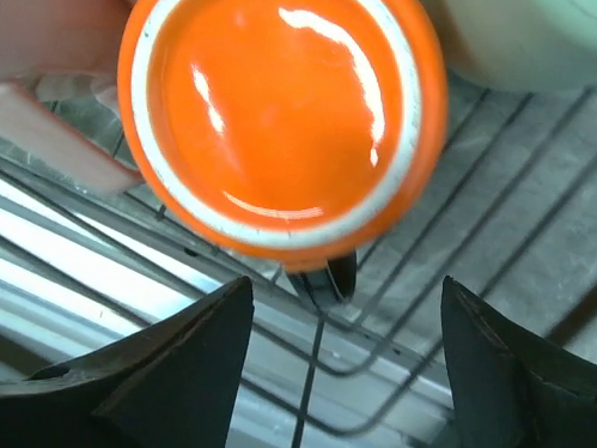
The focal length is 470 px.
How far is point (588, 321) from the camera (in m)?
0.25
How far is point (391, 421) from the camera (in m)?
0.28
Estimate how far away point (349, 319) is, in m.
0.26
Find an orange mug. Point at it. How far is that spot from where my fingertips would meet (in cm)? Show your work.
Where the fingertips would meet: pixel (344, 292), depth ≈ 14.9 cm
Orange mug: pixel (282, 98), depth ≈ 11.2 cm
Ahead = object depth - fingertip depth = 11.2 - 14.9 = -3.7 cm
Right of the fingertips ≈ -1.3 cm
Down from the fingertips ≈ -5.1 cm
Total distance = sqrt(ahead^2 + right^2 + down^2) = sqrt((-3.7)^2 + (-1.3)^2 + (-5.1)^2) = 6.4 cm
